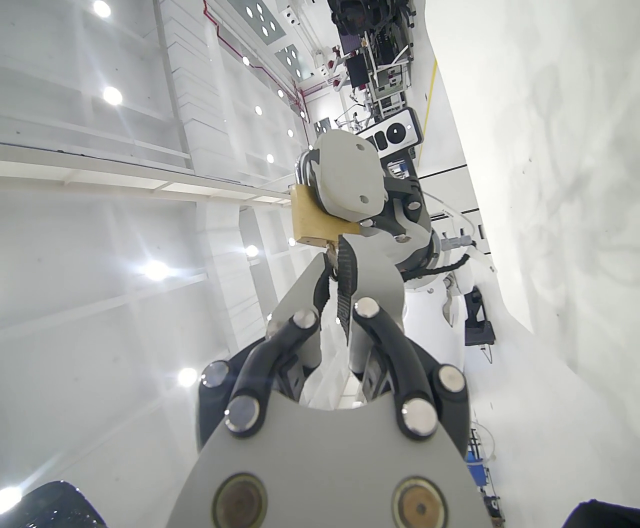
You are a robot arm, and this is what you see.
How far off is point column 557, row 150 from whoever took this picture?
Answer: 18.8cm
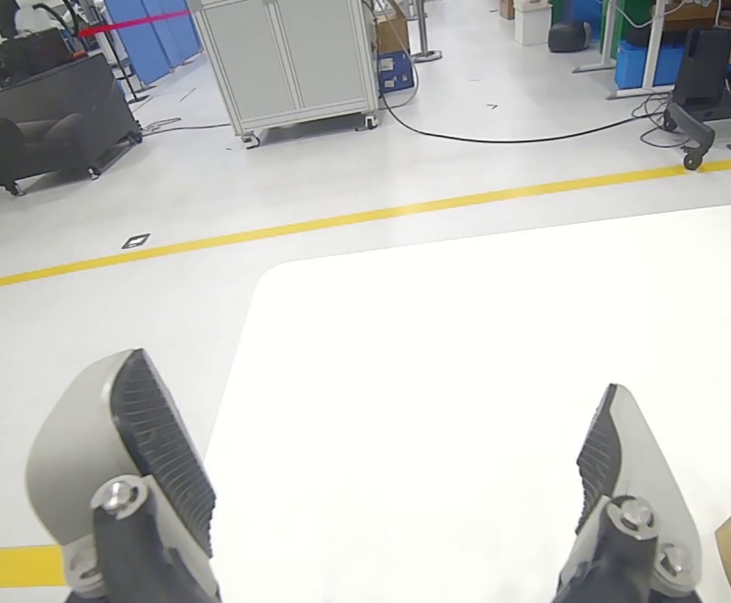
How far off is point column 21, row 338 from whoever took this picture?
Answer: 185.9cm
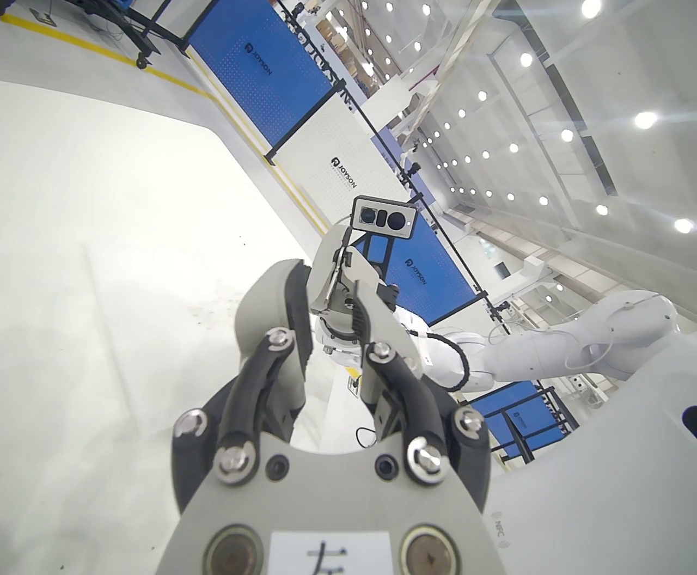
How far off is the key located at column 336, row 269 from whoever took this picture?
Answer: 16.5cm
